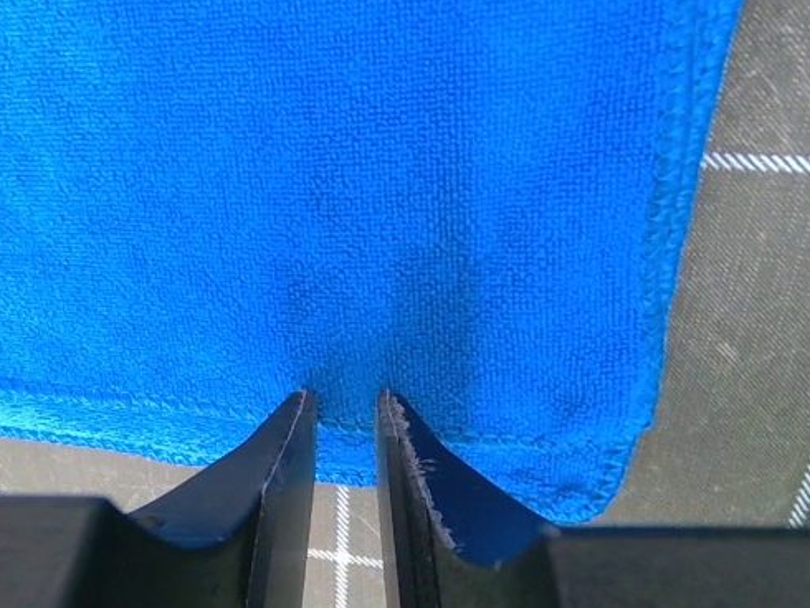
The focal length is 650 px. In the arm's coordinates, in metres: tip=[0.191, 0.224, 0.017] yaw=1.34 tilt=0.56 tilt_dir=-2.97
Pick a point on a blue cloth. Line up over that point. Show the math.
Blue cloth: at (152, 187)
Spot straight below the gripper: (348, 406)
Gap right in the picture ≈ -0.043 m
Gap up in the picture ≈ 0.049 m
Picture right, in the arm's axes = (cos(yaw), sin(yaw)) = (cos(1.34), sin(1.34)) = (0.229, 0.973)
Picture up, in the arm's axes = (-sin(yaw), cos(yaw)) = (-0.973, 0.229)
Move = gap right * picture right + gap up * picture up = -0.043 * (0.229, 0.973) + 0.049 * (-0.973, 0.229) = (-0.058, -0.031) m
Target = tip + move = (0.191, 0.224) + (-0.058, -0.031) = (0.133, 0.193) m
Length of the move = sqrt((-0.058)^2 + (-0.031)^2) = 0.066 m
Already lined up (within 0.02 m)? 0.066 >= 0.02, so no
